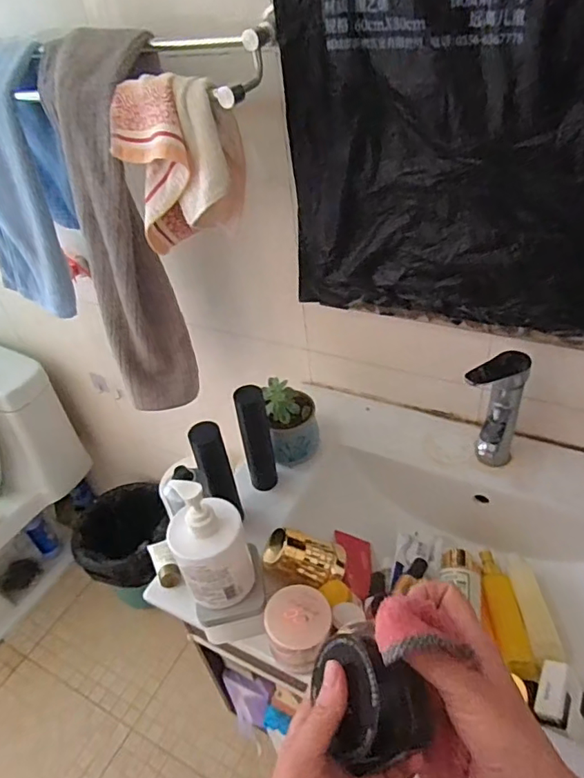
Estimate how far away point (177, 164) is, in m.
0.602
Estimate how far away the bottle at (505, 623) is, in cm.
71.6
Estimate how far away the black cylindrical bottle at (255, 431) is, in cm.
75.2
